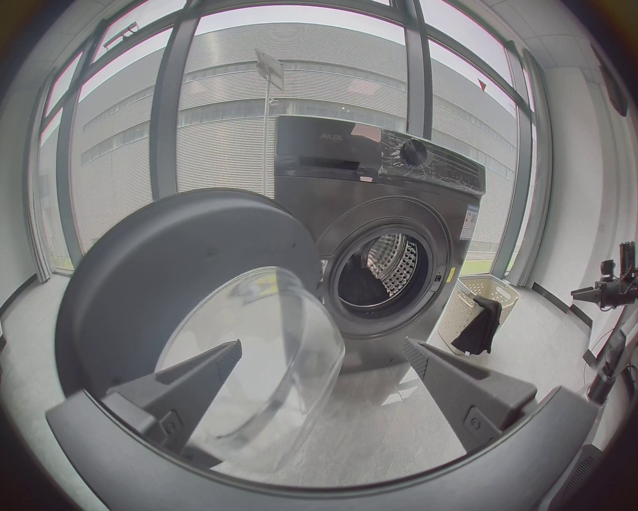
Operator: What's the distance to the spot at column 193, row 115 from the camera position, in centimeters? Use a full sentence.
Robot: The distance between the lens and the spot at column 193, row 115 is 69.1 centimeters.
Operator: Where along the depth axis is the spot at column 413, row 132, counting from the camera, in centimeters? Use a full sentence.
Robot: The range from the camera to the spot at column 413, row 132 is 81.6 centimeters.
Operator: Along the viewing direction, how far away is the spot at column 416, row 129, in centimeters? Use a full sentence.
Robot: The estimated depth of the spot at column 416, row 129 from the camera is 79.2 centimeters.
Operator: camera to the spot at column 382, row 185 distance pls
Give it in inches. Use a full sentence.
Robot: Seen from the camera, the spot at column 382, row 185 lies at a depth of 13.7 inches.
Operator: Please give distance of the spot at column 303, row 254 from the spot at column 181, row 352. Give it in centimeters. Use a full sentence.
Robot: The distance separating the spot at column 303, row 254 and the spot at column 181, row 352 is roughly 20.8 centimeters.
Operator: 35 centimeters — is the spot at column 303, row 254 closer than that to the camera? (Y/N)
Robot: Y
